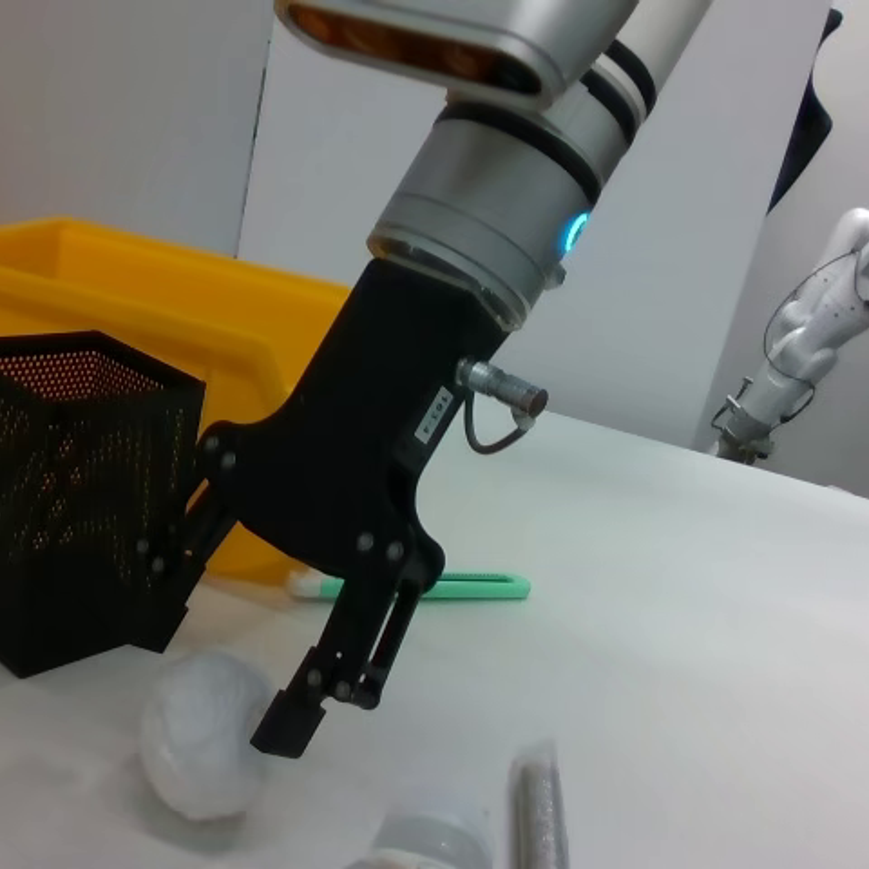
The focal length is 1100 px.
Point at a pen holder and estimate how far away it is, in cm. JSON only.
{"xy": [64, 466], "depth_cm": 38.4}
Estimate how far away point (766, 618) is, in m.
0.573
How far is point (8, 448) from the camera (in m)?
0.389
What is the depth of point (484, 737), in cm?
42.6
